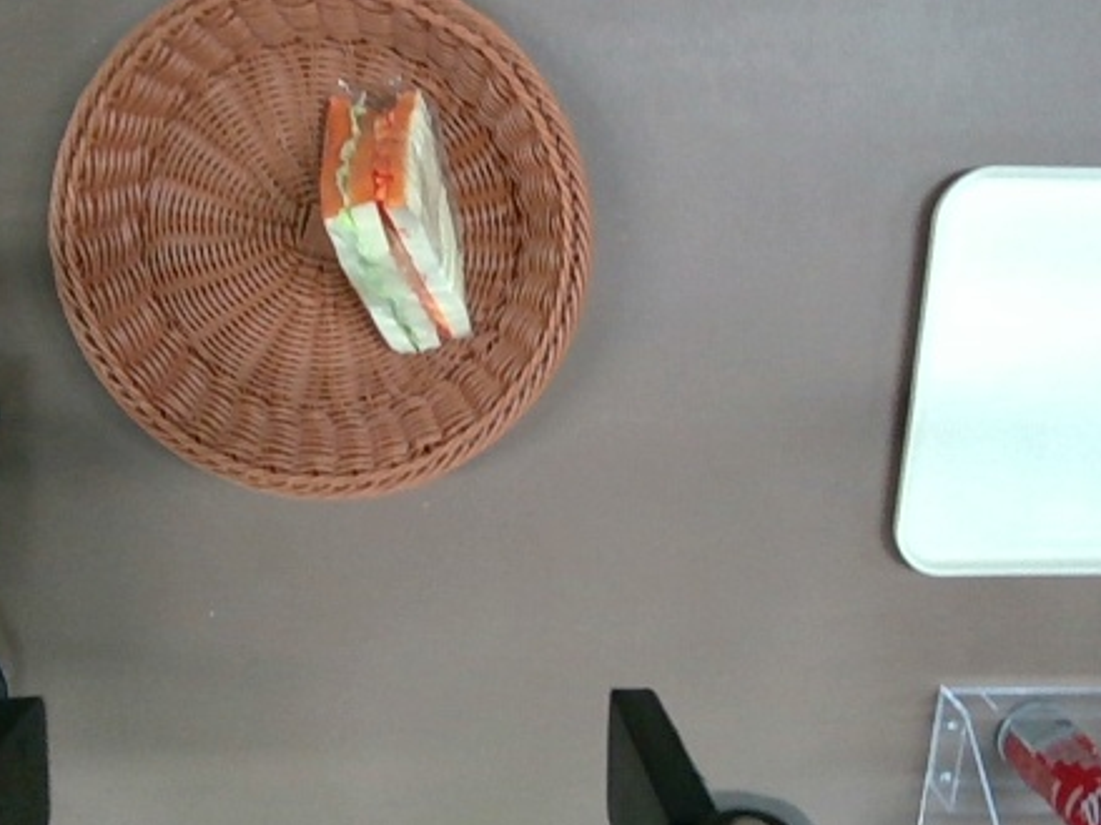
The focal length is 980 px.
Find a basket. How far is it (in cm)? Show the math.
Location: (161, 344)
Endpoints: (56, 271), (584, 190)
Span in the image = √((584 − 56)² + (271 − 190)²) = 534 px
Physical span ≈ 28.9 cm
Depth = focal length × physical span / span in the image = 980 × 28.9 / 534 = 53.0 cm
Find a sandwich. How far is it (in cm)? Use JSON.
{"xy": [389, 216], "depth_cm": 45.5}
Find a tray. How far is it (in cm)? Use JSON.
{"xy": [1087, 470], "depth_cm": 62.8}
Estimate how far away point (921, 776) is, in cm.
67.1
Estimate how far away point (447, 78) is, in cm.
53.8
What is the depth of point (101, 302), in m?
0.54
